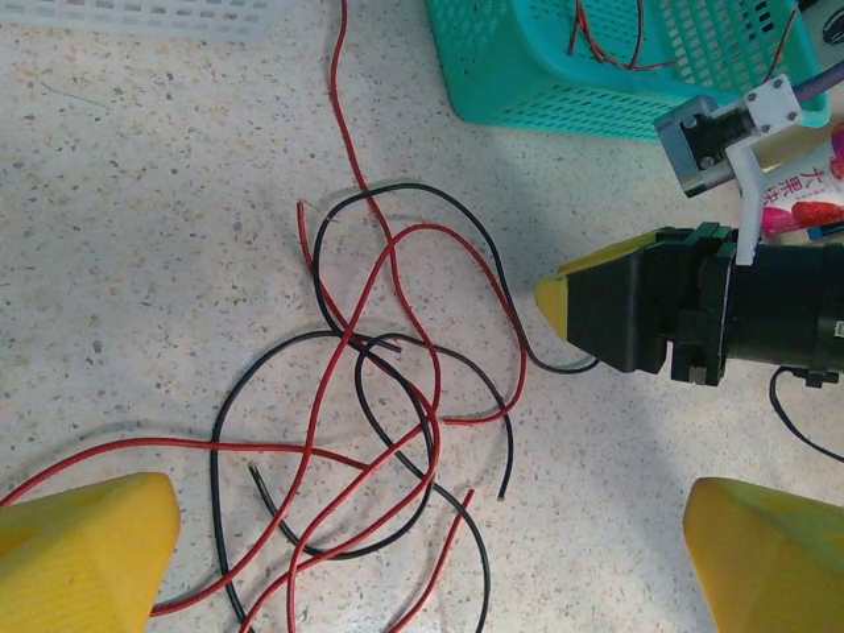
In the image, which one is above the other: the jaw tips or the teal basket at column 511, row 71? The teal basket at column 511, row 71.
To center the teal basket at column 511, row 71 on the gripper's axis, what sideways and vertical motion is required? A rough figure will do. Right by 0.04 meters / up by 0.06 meters.
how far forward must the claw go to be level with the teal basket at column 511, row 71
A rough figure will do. Approximately 0.25 meters.
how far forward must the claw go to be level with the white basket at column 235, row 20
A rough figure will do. Approximately 0.22 meters.
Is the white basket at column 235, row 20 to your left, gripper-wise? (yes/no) Yes.
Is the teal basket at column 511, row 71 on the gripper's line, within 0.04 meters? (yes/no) No.
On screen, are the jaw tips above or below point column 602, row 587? Above.
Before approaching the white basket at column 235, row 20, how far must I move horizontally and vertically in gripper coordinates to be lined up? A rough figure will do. Left by 0.10 meters / up by 0.09 meters.
